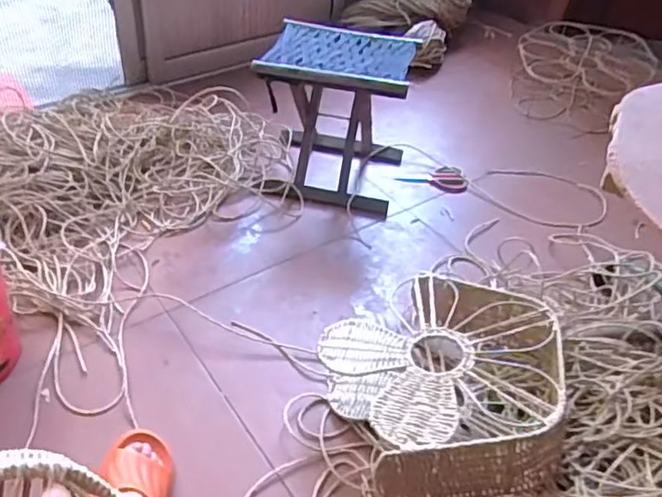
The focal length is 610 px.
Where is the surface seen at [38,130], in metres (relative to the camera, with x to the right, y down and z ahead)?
(-0.625, -0.253, 1.247)

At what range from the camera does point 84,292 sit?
1082mm

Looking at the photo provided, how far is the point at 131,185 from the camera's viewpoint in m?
1.283

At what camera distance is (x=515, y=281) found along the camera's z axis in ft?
3.695

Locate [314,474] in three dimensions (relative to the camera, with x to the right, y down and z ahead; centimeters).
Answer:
(-2.6, 32.8, 88.0)

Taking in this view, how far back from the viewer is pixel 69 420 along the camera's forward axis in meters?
0.912

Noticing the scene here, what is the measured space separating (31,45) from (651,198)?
2077 mm

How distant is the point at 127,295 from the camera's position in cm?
109.6

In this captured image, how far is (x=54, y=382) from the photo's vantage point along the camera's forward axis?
954mm

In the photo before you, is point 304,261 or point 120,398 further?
point 304,261

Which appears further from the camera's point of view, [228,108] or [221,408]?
[228,108]

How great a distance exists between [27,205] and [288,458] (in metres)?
0.725

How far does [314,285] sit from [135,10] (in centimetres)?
86.6

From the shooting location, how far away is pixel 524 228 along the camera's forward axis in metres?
1.317

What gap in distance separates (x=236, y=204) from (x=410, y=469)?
0.717m

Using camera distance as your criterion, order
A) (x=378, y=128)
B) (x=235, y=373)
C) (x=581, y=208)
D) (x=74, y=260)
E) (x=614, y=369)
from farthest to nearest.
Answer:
(x=378, y=128), (x=581, y=208), (x=74, y=260), (x=235, y=373), (x=614, y=369)

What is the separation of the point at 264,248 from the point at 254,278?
0.088 m

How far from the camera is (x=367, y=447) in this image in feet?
3.024

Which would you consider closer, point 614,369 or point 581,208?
point 614,369

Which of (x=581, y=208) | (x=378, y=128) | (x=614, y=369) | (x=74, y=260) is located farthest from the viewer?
(x=378, y=128)

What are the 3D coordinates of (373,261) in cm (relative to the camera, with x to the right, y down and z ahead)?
(8.3, 2.6, 123.5)

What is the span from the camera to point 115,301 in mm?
1079

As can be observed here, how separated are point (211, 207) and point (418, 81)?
78.2cm
